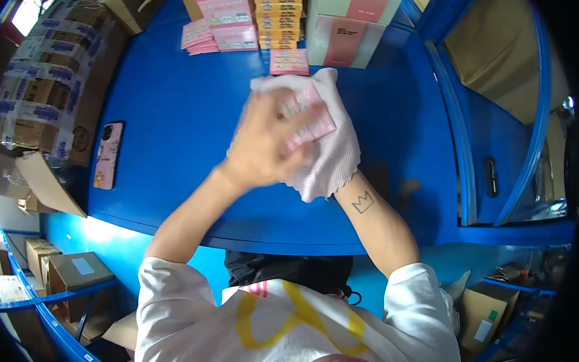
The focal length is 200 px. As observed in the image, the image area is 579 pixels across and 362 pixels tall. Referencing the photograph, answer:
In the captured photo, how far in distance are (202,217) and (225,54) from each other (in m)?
0.378

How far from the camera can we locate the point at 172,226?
26.4 cm

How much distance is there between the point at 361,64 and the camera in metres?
0.354

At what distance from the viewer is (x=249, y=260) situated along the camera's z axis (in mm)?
536

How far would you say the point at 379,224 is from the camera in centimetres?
27.6

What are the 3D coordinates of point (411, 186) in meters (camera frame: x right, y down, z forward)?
(0.240, 0.014, 0.341)

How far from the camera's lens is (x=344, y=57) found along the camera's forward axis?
0.340m

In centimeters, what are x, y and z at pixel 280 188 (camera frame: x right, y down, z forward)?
(-1.5, 1.2, 34.0)

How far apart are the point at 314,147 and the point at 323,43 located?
0.206 meters

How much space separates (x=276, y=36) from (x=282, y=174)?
28.9 cm

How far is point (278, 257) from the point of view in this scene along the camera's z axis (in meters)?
0.547

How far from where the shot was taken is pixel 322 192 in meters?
0.323

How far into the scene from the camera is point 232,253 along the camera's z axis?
0.557m

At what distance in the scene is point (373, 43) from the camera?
289mm

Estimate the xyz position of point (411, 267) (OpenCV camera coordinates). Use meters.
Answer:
(0.193, 0.135, 0.252)

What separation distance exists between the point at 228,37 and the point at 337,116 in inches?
11.57
